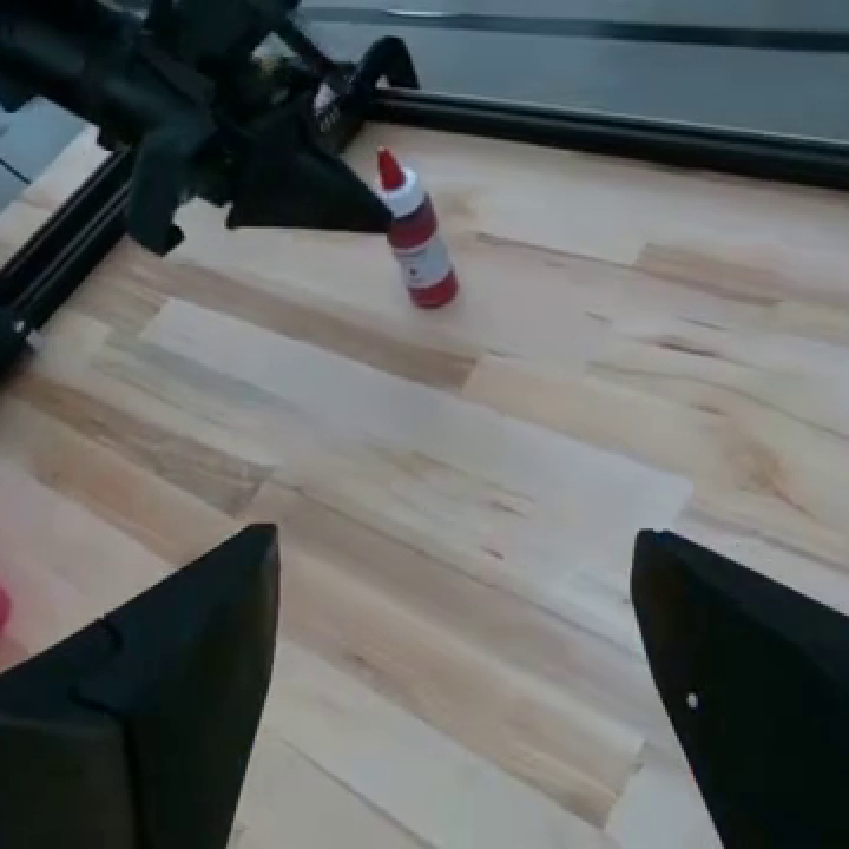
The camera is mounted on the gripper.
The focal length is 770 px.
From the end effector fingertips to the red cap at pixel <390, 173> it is 36.4 cm.
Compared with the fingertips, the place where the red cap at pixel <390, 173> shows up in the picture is higher.
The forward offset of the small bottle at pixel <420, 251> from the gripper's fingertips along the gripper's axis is 39.3 cm.
